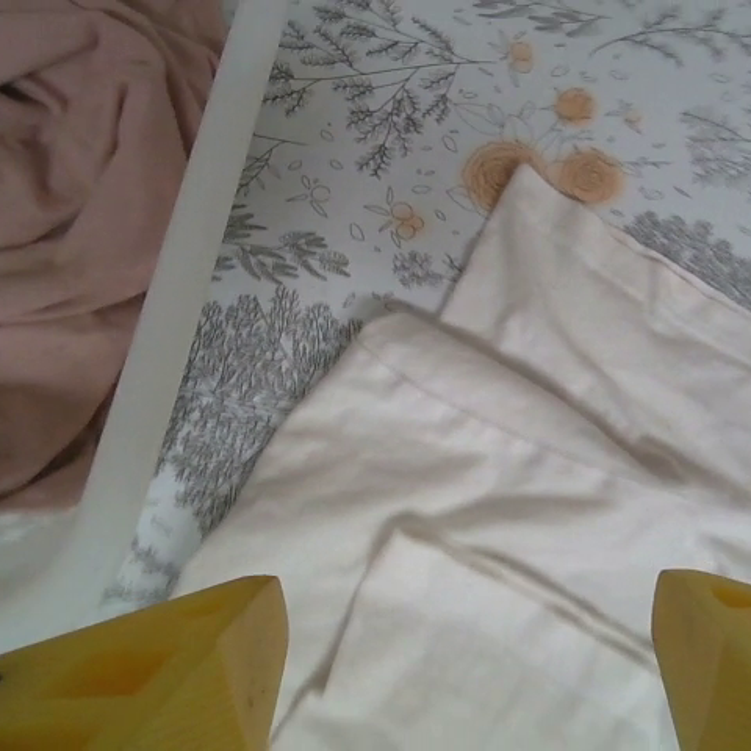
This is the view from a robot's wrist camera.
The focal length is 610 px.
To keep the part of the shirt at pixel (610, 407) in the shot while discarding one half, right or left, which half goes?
left

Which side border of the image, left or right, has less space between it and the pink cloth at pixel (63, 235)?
left

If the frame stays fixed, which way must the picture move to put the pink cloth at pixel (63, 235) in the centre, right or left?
right

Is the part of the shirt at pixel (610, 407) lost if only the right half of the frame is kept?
no

